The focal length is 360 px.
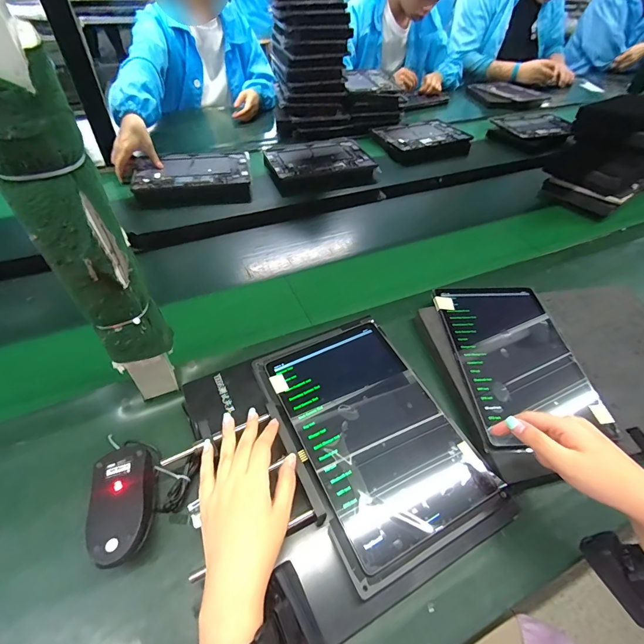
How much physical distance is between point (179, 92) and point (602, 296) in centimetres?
130.3

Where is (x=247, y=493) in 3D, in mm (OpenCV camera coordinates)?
(-67, 154, 322)

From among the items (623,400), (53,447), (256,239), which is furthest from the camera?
(256,239)

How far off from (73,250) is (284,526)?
0.289 meters

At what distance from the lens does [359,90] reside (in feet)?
3.349

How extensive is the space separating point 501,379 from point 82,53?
976mm

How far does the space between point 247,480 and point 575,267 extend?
710mm

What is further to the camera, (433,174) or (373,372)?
(433,174)

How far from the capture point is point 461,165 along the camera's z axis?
1058 millimetres

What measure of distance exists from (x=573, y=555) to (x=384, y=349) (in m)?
0.294

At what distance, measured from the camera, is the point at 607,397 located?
1.585 ft

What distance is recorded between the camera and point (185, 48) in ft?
3.654

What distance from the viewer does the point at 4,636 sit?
31.1cm

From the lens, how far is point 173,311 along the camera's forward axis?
0.566 metres

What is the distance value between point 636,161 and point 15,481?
124.4cm

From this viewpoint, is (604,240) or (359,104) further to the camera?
(359,104)

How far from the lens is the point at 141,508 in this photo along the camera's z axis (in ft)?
1.154

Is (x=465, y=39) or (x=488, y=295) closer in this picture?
(x=488, y=295)

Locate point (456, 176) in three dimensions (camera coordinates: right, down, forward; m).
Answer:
(0.342, -0.372, 0.918)

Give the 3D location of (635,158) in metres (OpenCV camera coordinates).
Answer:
(0.696, -0.364, 0.798)

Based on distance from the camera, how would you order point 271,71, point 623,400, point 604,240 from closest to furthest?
point 623,400 < point 604,240 < point 271,71

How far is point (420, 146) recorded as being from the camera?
1.006 m

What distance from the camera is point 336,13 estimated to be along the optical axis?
35.24 inches
